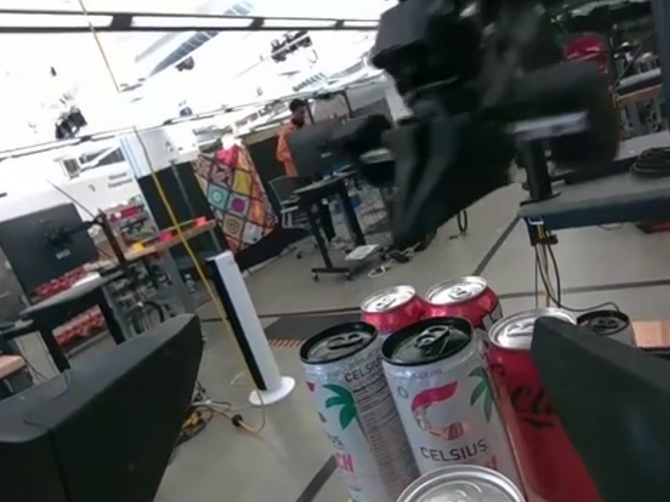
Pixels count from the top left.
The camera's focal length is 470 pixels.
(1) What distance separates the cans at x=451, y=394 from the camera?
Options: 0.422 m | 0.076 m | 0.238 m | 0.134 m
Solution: 0.238 m
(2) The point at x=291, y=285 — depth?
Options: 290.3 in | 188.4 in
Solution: 188.4 in
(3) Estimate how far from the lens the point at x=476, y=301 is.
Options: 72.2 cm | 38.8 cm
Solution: 38.8 cm
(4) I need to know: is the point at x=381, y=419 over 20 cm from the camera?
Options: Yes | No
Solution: Yes
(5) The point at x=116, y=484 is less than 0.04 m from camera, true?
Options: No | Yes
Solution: No
